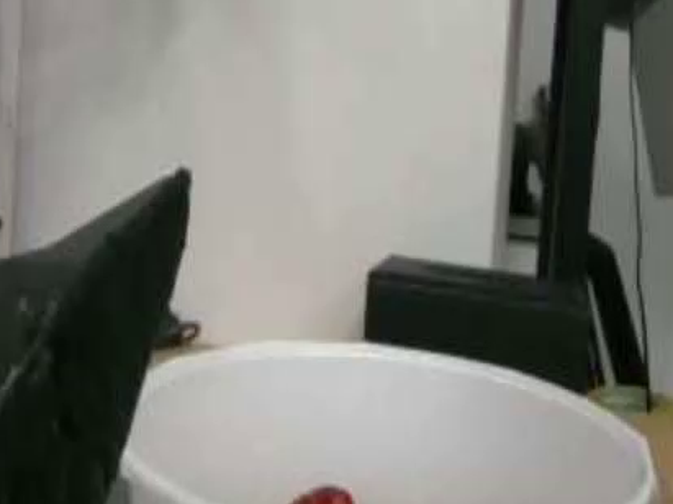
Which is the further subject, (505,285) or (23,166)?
(23,166)

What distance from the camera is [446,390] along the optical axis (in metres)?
0.447

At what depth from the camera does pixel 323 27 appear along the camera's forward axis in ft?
2.808

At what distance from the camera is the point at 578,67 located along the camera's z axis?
0.916 metres

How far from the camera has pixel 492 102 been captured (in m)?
0.815

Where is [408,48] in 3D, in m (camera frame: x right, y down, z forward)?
(0.078, -0.164, 0.834)

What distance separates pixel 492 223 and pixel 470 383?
39.6cm

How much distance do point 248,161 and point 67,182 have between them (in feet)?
0.706

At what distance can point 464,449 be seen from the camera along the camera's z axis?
1.426 feet

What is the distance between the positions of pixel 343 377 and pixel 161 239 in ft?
1.099

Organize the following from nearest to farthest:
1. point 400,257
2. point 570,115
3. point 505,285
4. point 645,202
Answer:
1. point 505,285
2. point 400,257
3. point 570,115
4. point 645,202

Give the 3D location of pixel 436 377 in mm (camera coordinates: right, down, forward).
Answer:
(58, 52, 449)

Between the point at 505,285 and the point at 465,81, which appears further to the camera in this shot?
the point at 465,81

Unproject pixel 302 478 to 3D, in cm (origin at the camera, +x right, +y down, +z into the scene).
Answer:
(-1.7, 9.1, 43.7)

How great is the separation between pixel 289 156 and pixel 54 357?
30.90 inches

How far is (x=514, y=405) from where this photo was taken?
42.5 centimetres

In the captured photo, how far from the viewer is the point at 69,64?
3.047 ft

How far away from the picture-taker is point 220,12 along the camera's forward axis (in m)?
0.883

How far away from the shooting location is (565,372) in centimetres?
68.6

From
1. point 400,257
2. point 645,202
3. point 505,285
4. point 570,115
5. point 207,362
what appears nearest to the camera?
point 207,362

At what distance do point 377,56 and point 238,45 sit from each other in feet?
0.510

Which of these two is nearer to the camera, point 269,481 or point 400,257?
point 269,481

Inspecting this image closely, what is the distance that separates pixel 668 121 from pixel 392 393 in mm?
1731
